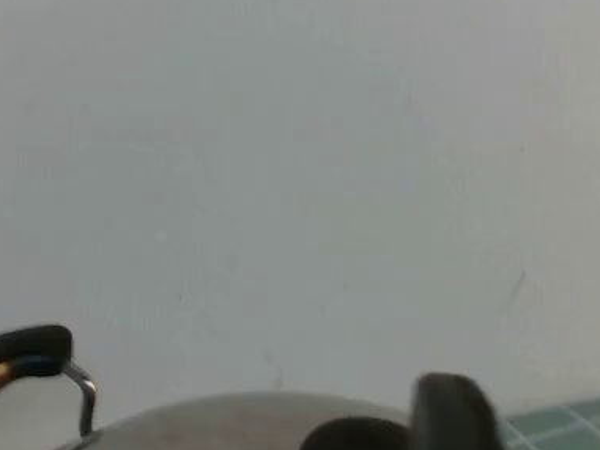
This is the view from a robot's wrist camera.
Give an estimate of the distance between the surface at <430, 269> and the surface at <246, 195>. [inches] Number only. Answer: 4.9
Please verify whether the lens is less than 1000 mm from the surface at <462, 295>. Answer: Yes
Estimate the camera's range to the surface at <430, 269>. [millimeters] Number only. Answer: 521
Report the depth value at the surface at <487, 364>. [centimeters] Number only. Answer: 57.0
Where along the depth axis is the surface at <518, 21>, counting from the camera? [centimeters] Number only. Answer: 47.3
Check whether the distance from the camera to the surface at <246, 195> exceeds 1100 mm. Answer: No
